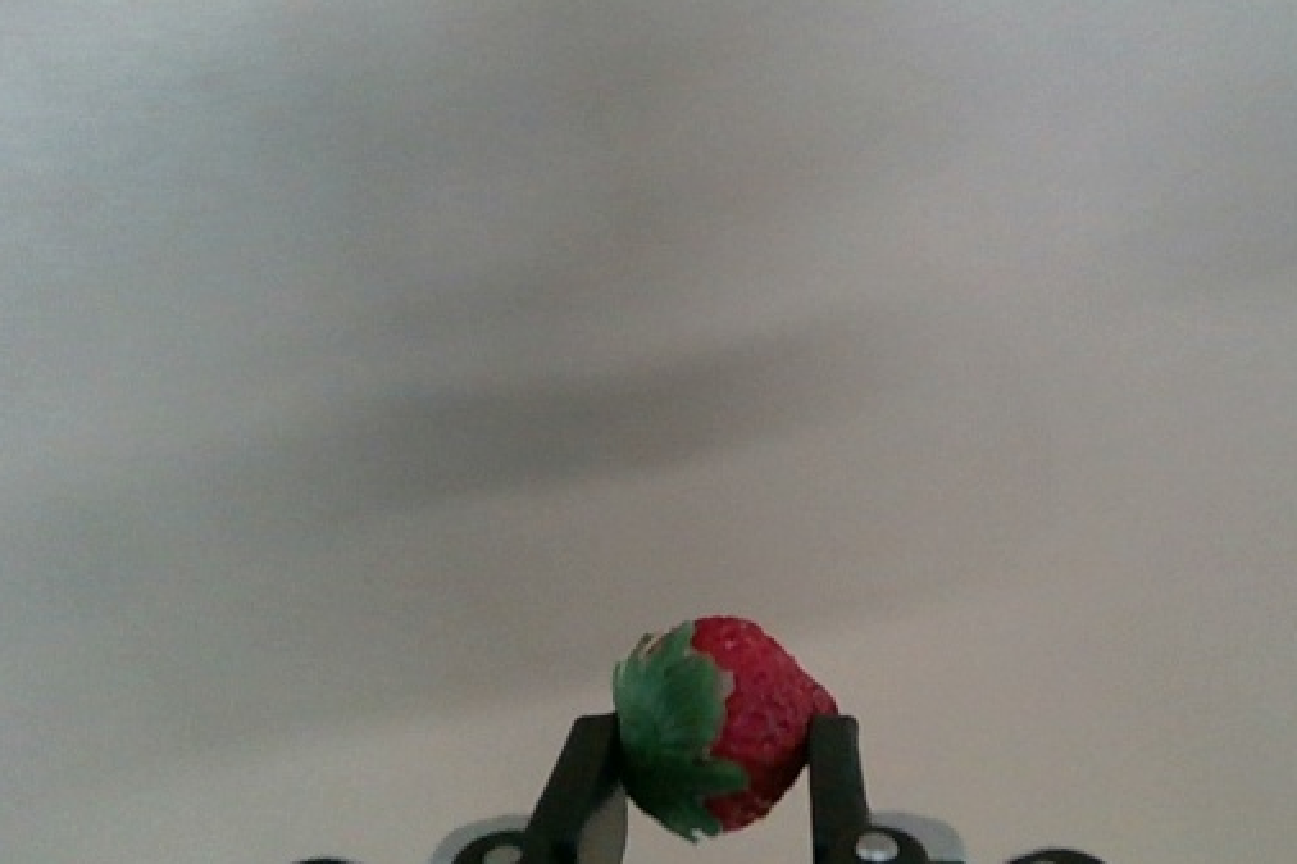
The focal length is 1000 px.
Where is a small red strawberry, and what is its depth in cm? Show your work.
Location: (713, 703)
Opposite edges: (633, 800), (780, 646)
Apparent span = √((780 − 633)² + (800 − 646)²) = 213 px
Real span ≈ 3.2 cm
Distance from the camera = focal length × real span / apparent span = 1000 × 3.2 / 213 = 15.0 cm
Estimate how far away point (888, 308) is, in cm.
30.7
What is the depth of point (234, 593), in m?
0.363
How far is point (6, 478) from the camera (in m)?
0.341
